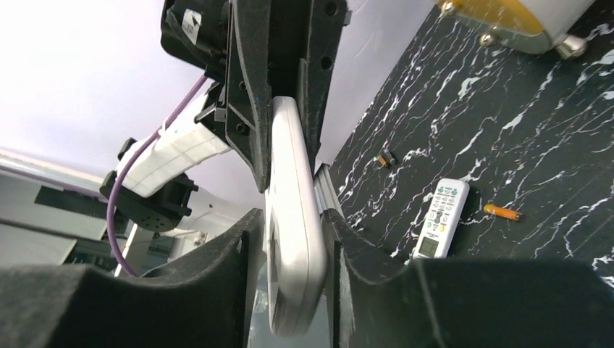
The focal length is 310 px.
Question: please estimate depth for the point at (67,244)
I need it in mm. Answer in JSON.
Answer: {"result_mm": 2824}

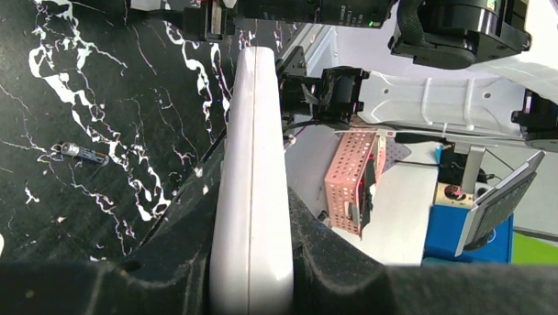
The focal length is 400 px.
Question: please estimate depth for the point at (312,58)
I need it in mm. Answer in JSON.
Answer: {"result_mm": 754}

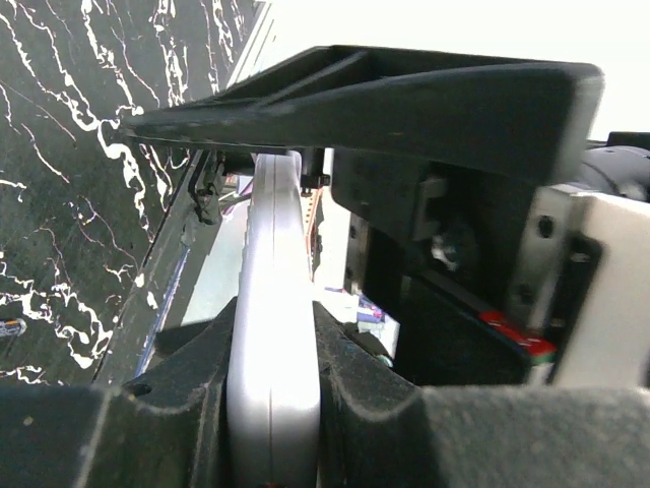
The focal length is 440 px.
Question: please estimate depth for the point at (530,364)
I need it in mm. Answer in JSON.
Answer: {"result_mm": 122}

